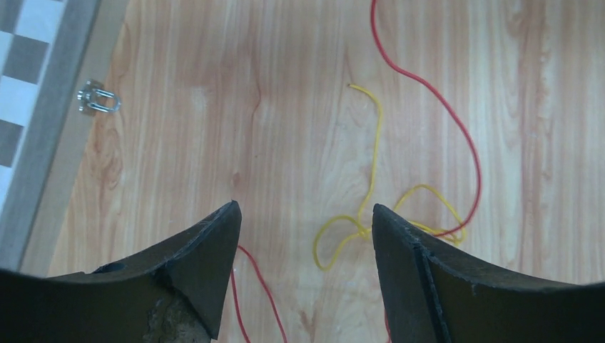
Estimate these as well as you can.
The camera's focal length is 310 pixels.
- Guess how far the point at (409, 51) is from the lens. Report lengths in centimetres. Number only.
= 21.2
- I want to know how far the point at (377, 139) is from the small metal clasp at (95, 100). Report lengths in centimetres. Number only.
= 21.2
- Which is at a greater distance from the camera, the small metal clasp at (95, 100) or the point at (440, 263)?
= small metal clasp at (95, 100)
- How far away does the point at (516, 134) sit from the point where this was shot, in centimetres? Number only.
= 20.1
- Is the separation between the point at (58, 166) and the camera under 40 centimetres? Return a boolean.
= true
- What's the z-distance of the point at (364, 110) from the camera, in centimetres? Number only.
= 21.3
